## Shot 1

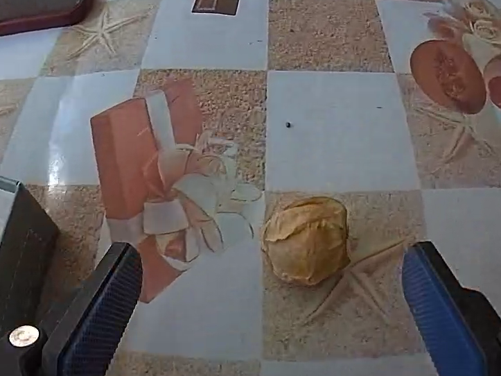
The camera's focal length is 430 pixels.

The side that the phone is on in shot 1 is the left.
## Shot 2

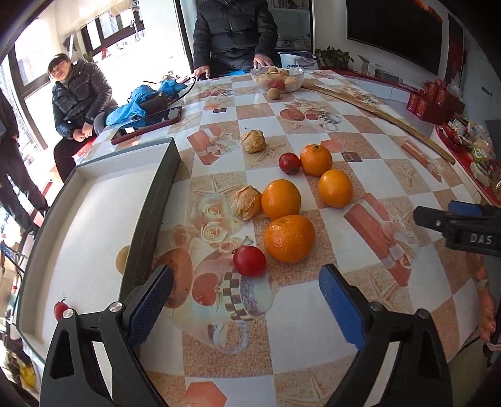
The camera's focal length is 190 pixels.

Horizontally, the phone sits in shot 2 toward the left.
